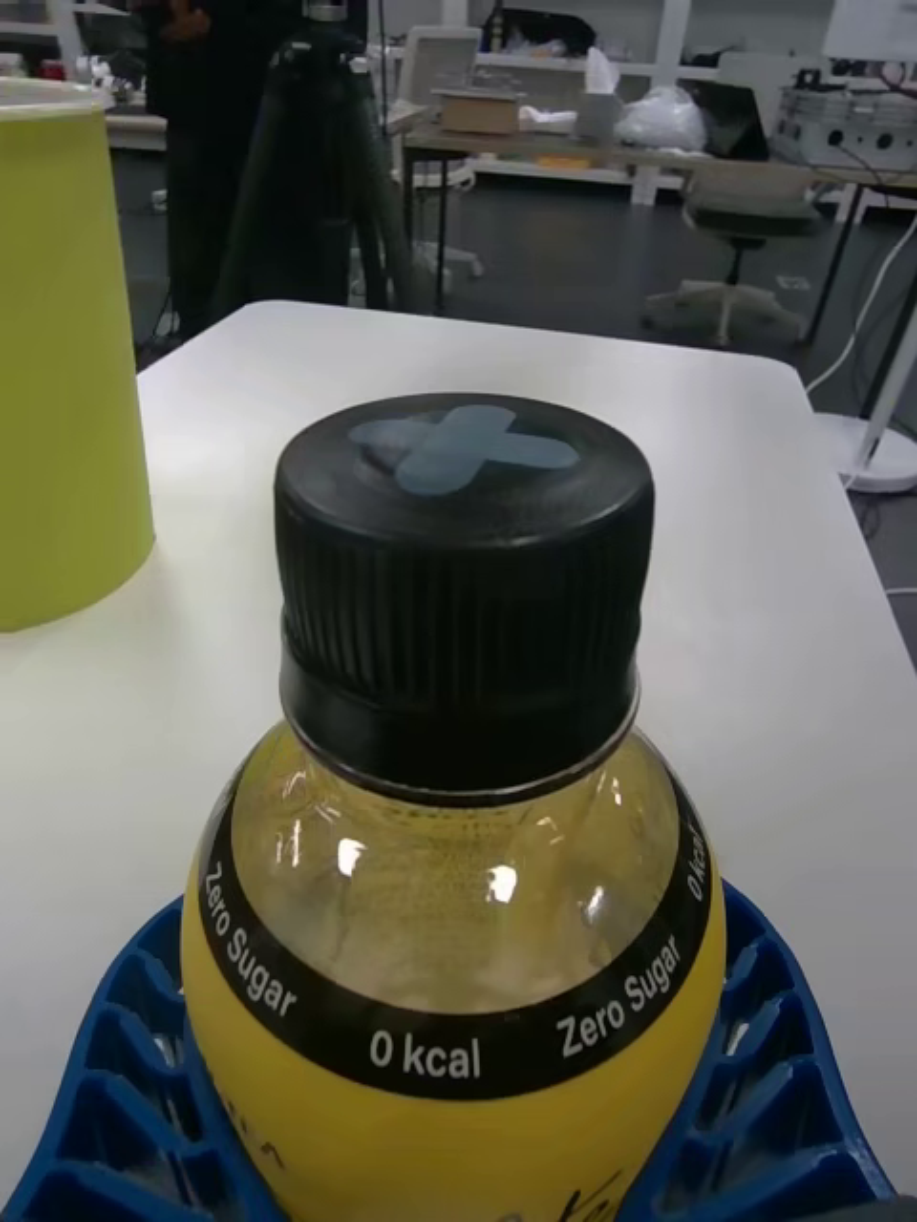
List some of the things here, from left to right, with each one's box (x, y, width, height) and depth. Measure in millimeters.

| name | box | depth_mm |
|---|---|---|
| black tripod | [212, 4, 203, 317] | 1234 |
| office chair | [392, 27, 93, 250] | 2668 |
| tissue box | [439, 90, 81, 46] | 2393 |
| tissue box | [575, 94, 50, 51] | 2385 |
| white plastic bag | [615, 86, 92, 67] | 2324 |
| office chair | [644, 162, 176, 186] | 2783 |
| computer monitor | [680, 80, 90, 80] | 2341 |

